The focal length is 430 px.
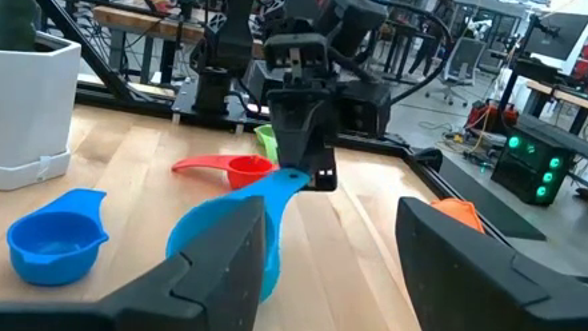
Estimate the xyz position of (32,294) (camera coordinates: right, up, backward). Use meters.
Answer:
(-0.193, -0.095, -0.319)

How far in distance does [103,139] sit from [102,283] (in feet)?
1.000

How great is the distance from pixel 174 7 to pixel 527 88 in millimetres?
3209

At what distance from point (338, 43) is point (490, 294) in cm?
41.2

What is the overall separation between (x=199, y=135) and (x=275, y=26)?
257 mm

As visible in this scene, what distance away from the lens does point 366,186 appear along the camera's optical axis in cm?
65.3

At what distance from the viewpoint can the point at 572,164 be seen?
334.1 cm

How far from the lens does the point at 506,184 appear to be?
357.9cm

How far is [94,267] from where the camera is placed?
1.183ft

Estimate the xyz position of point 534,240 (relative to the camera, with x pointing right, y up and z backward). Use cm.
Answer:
(151.5, -47.4, -274.0)

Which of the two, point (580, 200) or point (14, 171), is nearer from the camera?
point (14, 171)

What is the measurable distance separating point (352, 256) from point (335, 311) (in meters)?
0.093

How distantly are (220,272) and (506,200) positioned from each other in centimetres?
361.6

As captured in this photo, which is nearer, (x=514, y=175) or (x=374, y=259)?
(x=374, y=259)

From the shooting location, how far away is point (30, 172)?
0.441m

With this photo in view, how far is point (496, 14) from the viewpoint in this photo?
4821 mm

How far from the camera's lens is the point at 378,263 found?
46.7 cm

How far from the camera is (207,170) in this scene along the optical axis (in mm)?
583

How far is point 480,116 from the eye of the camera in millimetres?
4128

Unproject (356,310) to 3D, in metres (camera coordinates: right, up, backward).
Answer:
(0.055, -0.128, -0.388)

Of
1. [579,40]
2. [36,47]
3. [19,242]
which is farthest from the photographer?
[579,40]

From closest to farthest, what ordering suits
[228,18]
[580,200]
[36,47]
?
[36,47] < [228,18] < [580,200]

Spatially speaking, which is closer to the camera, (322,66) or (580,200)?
(322,66)
